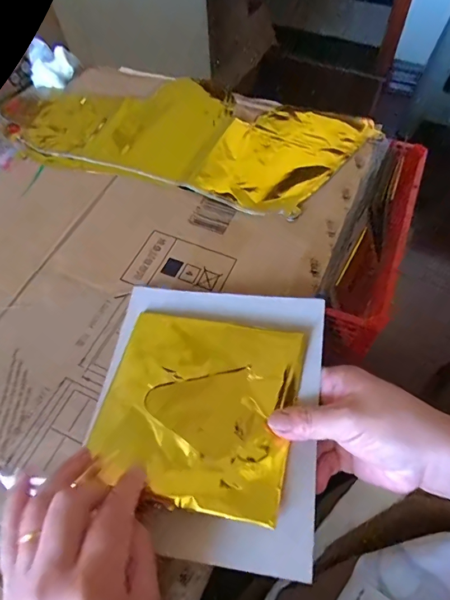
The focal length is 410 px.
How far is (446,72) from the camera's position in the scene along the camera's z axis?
1.62m

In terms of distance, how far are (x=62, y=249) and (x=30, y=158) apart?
0.15 meters

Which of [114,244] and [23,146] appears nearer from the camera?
[114,244]

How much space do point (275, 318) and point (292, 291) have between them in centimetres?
5.5

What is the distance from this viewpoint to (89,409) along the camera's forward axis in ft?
1.02

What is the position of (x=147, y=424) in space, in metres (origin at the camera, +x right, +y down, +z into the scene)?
(-0.054, 0.087, 0.286)

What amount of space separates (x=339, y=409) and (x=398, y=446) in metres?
0.04

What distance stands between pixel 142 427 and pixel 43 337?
0.12m

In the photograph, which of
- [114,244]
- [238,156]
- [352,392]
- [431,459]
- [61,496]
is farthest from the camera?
[238,156]

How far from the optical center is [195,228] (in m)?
0.41

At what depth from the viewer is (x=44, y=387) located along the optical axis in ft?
1.05

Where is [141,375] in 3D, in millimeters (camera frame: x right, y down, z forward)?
(-63, 57, 308)

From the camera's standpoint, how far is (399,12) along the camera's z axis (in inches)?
68.32

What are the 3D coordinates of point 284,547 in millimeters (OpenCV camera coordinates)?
(35, 145, 239)

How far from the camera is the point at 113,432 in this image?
0.28 meters

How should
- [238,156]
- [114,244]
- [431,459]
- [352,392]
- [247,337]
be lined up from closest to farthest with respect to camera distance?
[431,459], [352,392], [247,337], [114,244], [238,156]

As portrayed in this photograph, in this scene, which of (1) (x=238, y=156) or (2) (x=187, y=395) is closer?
(2) (x=187, y=395)

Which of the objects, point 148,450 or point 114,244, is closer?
point 148,450

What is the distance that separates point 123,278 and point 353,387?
22.1cm

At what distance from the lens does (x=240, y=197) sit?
42.2 cm

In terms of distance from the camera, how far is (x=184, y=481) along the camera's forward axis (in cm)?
26.1

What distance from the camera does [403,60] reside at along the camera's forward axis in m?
1.78

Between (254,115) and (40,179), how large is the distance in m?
0.27
